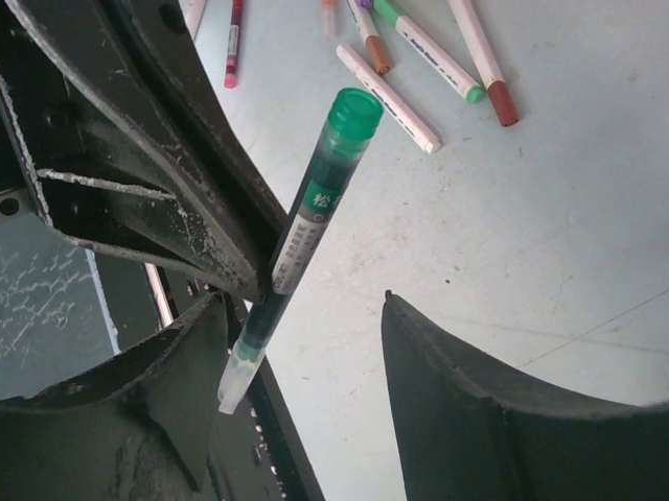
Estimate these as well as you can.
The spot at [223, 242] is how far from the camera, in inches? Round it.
Depth: 5 inches.
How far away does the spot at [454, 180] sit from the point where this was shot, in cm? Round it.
Looks like 33 centimeters.
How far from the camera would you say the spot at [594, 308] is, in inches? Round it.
Roughly 11 inches.
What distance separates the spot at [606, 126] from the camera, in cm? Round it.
That's 30 centimeters.
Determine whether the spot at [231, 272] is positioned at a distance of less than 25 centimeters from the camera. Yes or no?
yes
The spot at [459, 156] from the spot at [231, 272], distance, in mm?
Approximately 250 millimeters.
